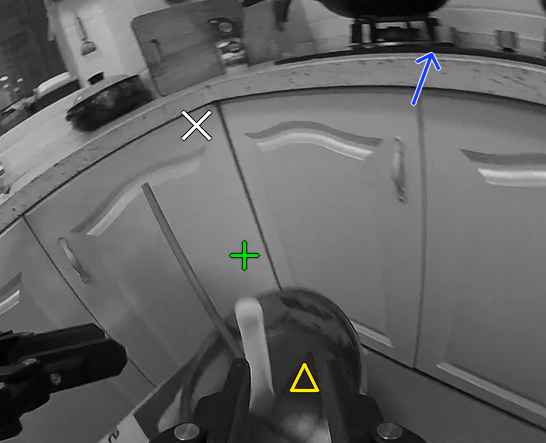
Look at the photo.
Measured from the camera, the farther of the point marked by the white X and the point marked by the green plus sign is the point marked by the green plus sign.
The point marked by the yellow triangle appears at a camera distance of 20.5 centimeters.
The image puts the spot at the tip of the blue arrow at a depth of 37.2 centimeters.
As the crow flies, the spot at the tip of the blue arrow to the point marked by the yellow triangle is 42.7 centimeters.
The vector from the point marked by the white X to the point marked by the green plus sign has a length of 36.5 centimeters.
